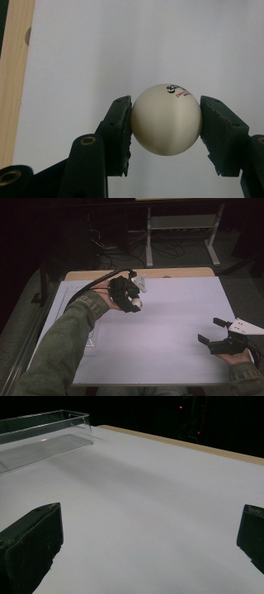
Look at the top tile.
Is the white ball at [166, 120] more than 2.1 centimeters in width? Yes.
